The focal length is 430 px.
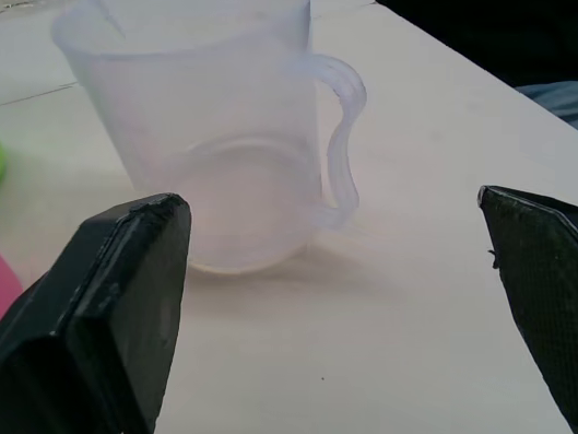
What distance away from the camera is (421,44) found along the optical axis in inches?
13.96

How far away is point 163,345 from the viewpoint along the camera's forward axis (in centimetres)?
7.6

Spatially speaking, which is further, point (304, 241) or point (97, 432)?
point (304, 241)

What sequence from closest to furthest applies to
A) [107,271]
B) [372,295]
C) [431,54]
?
1. [107,271]
2. [372,295]
3. [431,54]

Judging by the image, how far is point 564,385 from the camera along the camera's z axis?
6.8 centimetres

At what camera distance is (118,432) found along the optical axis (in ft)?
0.222

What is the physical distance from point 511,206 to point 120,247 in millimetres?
73

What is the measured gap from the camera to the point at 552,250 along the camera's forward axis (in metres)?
0.070

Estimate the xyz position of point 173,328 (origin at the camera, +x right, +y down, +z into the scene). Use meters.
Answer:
(-0.022, 0.021, 0.082)

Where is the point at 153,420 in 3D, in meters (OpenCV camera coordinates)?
(-0.022, 0.033, 0.071)

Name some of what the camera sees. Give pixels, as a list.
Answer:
- cup (217,112)

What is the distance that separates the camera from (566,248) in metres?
0.066

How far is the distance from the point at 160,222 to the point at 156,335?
0.019m

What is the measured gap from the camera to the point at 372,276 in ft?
0.603

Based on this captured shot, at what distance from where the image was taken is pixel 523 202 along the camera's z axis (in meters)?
0.080

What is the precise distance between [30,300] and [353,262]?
5.71 inches

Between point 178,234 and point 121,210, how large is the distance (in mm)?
14

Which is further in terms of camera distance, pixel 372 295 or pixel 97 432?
pixel 372 295
